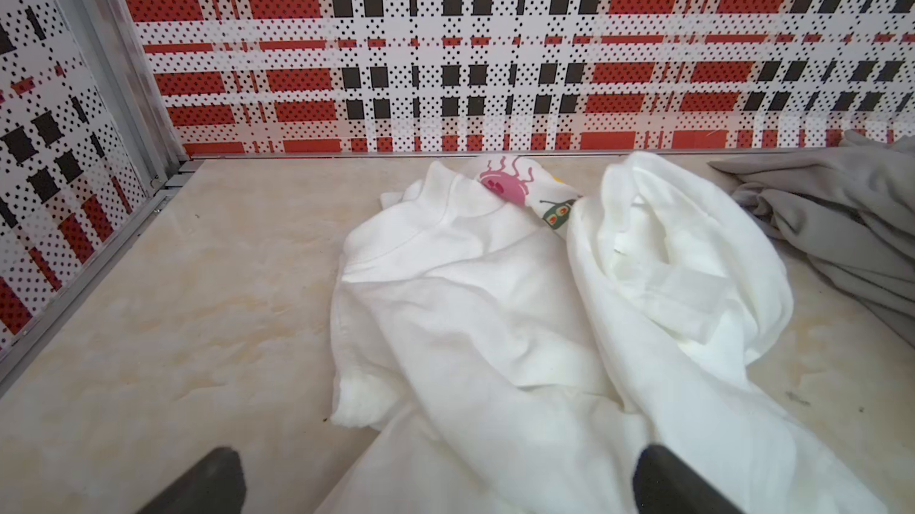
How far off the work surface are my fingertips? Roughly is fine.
4 inches
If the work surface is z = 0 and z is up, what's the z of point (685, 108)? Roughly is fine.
1 inch
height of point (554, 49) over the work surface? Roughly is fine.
3 inches
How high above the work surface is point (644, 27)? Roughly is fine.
4 inches
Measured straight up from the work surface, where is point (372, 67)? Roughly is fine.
3 inches
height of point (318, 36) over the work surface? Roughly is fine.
4 inches
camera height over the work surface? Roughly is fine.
8 inches
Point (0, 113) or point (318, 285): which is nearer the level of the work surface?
point (318, 285)
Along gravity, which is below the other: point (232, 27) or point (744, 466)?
point (744, 466)
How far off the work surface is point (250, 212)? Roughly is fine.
0 inches
